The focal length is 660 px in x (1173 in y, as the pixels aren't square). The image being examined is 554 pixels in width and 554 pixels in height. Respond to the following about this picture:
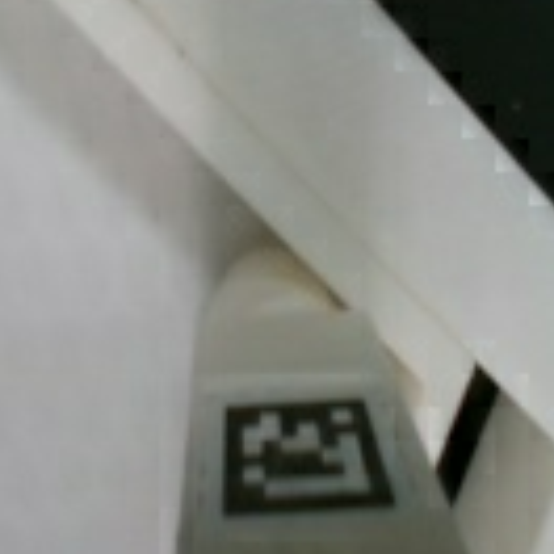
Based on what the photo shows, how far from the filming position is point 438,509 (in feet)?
0.243

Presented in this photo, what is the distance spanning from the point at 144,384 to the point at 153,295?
0.011 meters

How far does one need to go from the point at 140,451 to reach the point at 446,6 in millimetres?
85

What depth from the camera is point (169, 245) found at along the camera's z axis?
0.140m

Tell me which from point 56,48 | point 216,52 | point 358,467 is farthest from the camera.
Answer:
point 56,48

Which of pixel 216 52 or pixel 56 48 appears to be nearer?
pixel 216 52

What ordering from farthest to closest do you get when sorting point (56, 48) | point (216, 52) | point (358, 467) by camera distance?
point (56, 48)
point (216, 52)
point (358, 467)

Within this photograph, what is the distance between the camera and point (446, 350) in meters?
0.121

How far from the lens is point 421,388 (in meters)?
0.121

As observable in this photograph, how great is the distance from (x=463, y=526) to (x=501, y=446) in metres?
0.013

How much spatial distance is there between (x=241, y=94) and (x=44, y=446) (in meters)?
0.066

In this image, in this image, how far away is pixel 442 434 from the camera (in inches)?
4.81

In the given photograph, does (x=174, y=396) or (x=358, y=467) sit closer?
(x=358, y=467)

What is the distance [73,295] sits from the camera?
0.140m

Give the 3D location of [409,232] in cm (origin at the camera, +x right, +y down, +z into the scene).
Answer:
(2.3, -0.4, 11.7)

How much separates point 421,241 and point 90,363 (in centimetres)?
7.1

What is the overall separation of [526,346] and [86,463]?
9.2cm

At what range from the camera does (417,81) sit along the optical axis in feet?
0.372

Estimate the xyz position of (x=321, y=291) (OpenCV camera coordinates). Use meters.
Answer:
(0.008, 0.002, 0.120)

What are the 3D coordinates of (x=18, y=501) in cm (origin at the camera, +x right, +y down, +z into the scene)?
(-5.7, 2.8, 14.4)

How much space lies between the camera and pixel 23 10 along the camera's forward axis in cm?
13.2

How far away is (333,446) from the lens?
0.083 m
